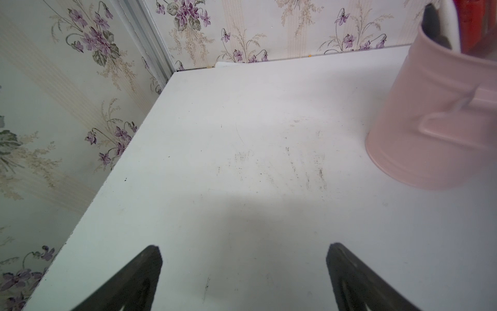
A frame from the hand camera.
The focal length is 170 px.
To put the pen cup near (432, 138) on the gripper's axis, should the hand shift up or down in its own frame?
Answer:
up
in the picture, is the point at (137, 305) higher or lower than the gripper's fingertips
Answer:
lower
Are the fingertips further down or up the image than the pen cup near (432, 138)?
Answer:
down
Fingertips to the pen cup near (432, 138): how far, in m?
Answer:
0.153
